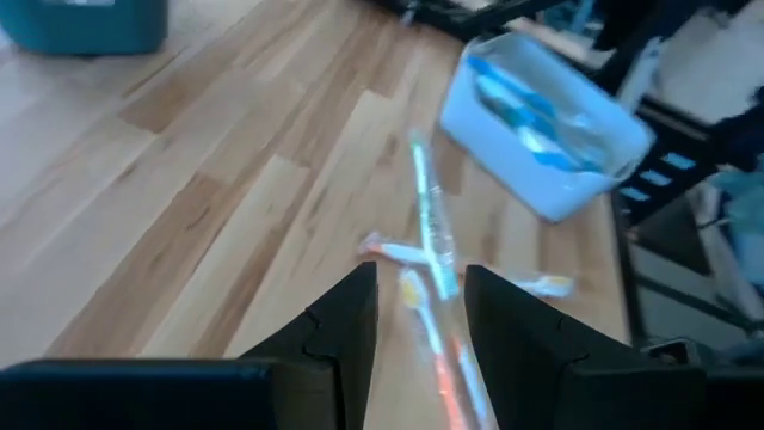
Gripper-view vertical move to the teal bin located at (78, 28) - up
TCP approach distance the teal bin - 254 mm
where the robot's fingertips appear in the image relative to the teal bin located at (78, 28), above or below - below
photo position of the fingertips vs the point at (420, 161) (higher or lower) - lower
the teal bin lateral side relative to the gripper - left
